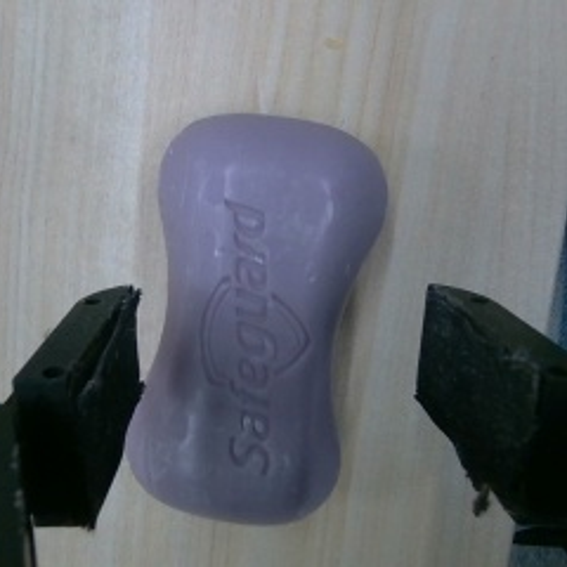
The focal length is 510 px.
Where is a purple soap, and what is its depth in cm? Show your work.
Location: (270, 183)
Edges: (232, 521), (281, 120)
Size in the image = sqrt((281 - 232)**2 + (521 - 120)**2) = 404 px
True size ~ 9.0 cm
Distance from the camera = focal length * true size / size in the image = 510 * 9.0 / 404 = 11.4 cm
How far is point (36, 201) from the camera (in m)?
0.140
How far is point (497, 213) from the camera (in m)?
0.131
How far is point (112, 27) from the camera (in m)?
0.134
